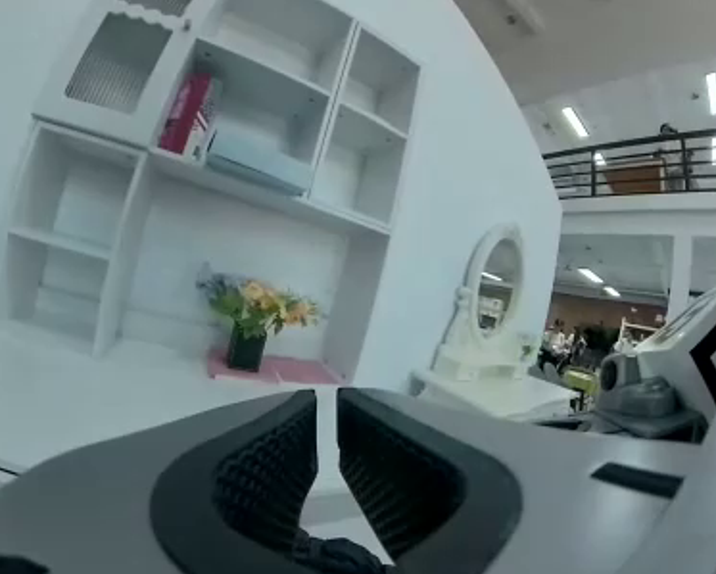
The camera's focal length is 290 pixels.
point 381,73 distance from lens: 0.906 m.
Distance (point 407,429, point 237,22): 1.177 m.
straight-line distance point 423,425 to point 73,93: 0.807 m.
